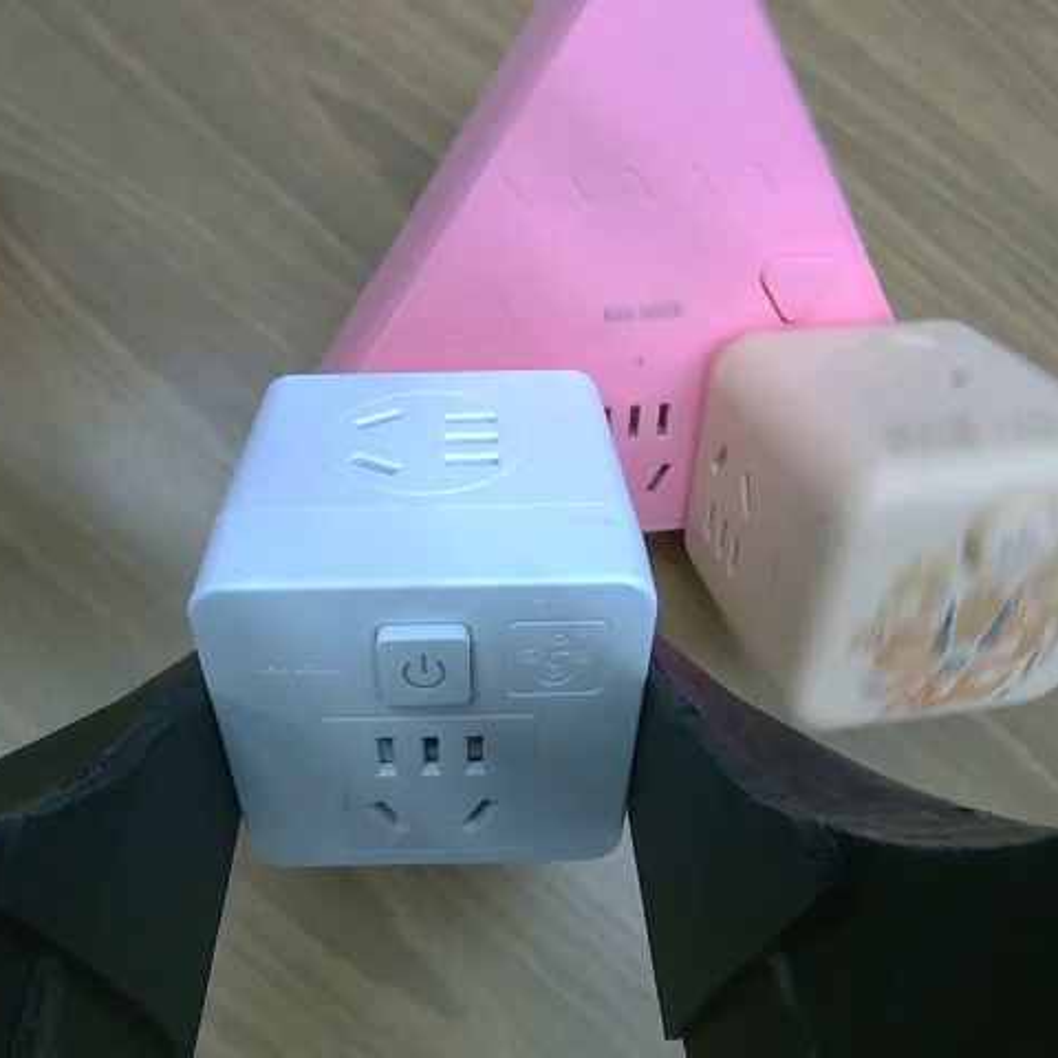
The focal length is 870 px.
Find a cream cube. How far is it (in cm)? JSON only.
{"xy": [915, 519], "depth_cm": 14.0}
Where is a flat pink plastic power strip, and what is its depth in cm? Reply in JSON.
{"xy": [640, 245], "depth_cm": 16.9}
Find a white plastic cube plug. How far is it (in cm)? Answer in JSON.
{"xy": [422, 532], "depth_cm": 11.2}
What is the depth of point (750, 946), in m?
0.08
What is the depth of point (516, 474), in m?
0.12
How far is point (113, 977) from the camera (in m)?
0.09
